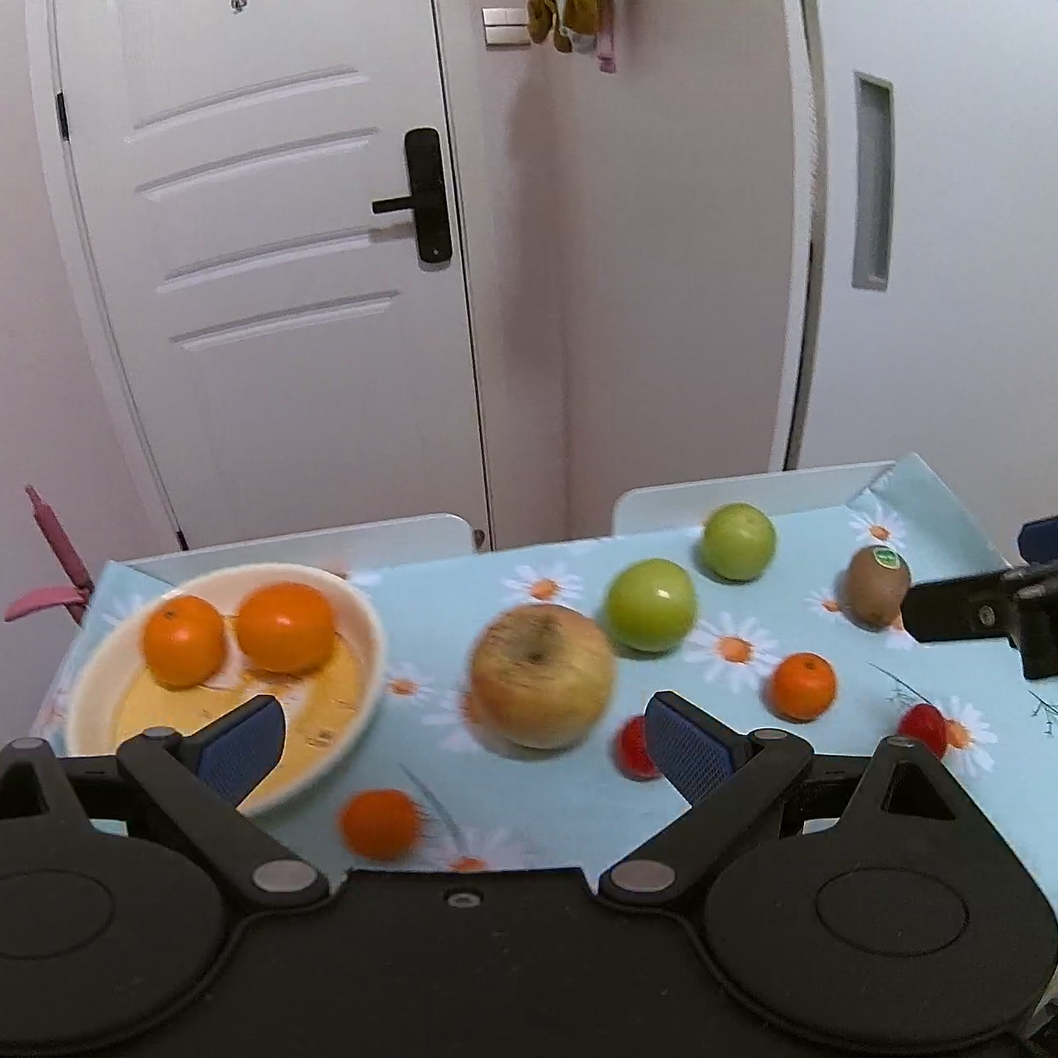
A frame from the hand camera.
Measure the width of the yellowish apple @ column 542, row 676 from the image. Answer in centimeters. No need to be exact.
7 cm
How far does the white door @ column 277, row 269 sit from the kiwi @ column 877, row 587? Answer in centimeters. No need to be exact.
115 cm
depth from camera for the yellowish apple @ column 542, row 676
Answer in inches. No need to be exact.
11 in
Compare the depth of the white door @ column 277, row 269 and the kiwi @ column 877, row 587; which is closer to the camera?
the kiwi
